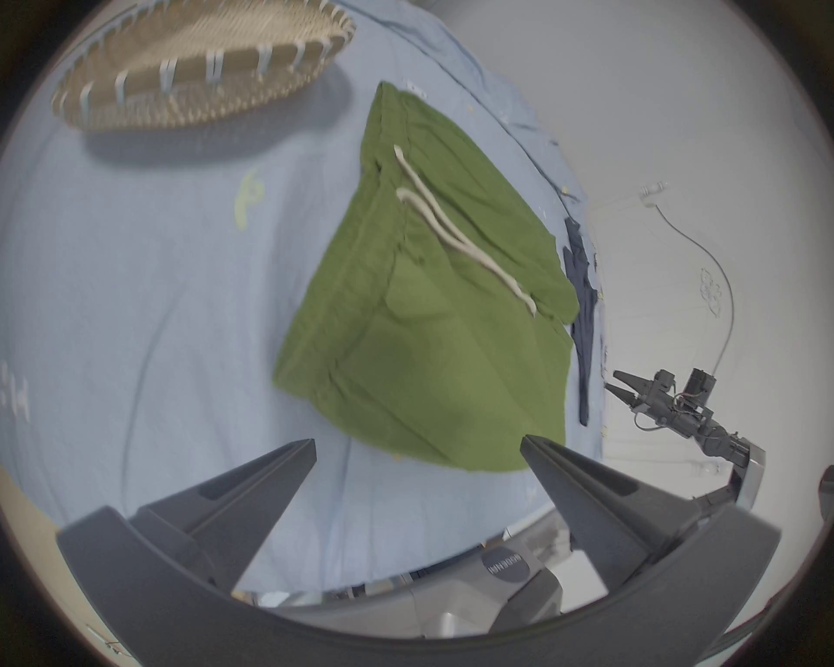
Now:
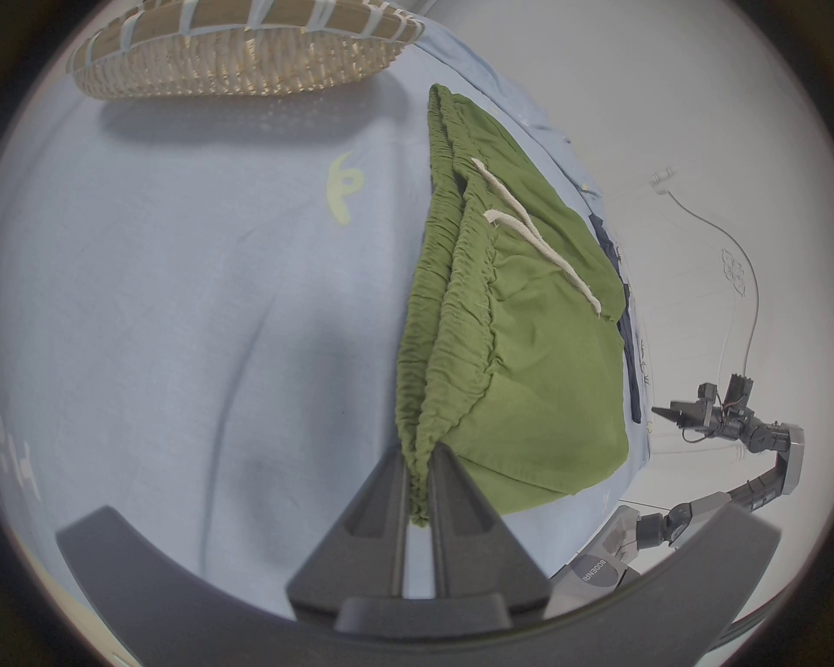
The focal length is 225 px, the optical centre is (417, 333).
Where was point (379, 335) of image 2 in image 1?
[254, 318]
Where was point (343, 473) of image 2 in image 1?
[216, 415]
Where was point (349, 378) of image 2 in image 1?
[226, 347]
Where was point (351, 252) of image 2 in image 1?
[243, 252]
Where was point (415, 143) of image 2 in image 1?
[338, 145]
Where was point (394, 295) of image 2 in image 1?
[273, 287]
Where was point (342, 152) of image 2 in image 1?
[256, 163]
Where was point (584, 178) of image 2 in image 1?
[564, 181]
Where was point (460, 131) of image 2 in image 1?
[387, 131]
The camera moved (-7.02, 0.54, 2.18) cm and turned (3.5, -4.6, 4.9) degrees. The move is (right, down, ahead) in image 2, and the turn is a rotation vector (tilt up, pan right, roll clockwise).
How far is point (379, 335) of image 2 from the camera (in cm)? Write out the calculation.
Same point in image 1: (254, 318)
Lens distortion: too large to triangulate
Estimated depth ~ 10.1 cm
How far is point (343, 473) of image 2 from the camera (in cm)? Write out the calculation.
Same point in image 1: (216, 415)
Lens distortion: too large to triangulate
Estimated depth ~ 7.7 cm
